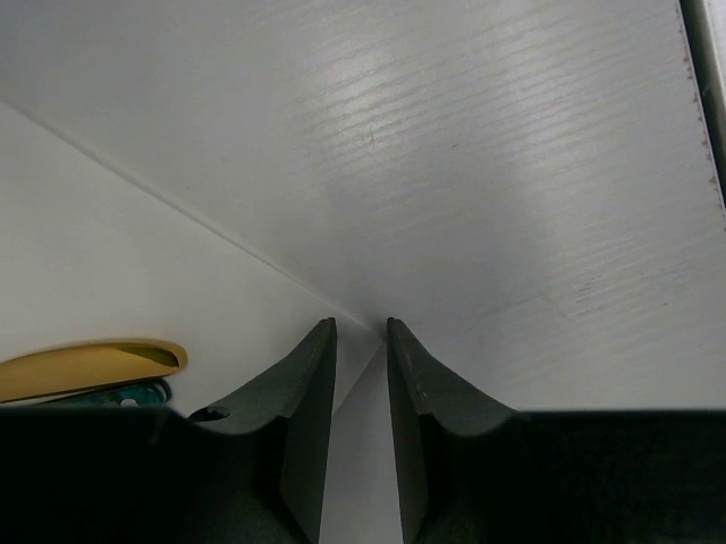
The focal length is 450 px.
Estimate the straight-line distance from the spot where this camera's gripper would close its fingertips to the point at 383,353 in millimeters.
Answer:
12

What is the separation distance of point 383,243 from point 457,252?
0.93 inches

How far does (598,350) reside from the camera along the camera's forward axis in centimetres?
14.6

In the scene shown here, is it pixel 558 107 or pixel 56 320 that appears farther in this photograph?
pixel 56 320

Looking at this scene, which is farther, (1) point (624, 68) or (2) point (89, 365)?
(2) point (89, 365)

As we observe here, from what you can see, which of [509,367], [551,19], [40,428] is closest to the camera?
[40,428]

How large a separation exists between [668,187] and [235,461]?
146mm

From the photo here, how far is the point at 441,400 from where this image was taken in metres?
0.081

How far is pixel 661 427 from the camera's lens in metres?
0.032

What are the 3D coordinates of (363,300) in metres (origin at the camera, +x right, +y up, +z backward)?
(0.000, -0.007, -0.148)

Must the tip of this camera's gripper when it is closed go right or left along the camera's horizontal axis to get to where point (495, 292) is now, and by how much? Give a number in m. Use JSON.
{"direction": "right", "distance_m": 0.044}

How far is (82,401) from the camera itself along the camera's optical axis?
0.153m

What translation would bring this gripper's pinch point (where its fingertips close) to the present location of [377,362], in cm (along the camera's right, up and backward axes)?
(0.6, -1.1, -0.2)

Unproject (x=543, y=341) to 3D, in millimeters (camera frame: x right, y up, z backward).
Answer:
(59, -21, -146)

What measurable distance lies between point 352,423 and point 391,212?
74 mm

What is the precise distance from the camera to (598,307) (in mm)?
143

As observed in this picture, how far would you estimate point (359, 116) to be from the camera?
0.136m

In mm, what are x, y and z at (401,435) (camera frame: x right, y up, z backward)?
(9, -40, -113)

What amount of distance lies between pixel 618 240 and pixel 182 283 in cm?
14.2

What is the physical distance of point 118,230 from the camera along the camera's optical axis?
0.480ft

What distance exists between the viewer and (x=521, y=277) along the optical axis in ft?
0.469

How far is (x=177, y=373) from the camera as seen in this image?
15.4cm

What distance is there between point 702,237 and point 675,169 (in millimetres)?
23

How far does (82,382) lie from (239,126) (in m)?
0.104

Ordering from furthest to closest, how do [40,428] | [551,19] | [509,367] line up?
[509,367]
[551,19]
[40,428]

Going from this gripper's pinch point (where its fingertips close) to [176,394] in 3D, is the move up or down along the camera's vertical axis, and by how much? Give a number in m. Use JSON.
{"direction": "down", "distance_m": 0.024}

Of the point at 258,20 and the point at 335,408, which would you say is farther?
the point at 335,408
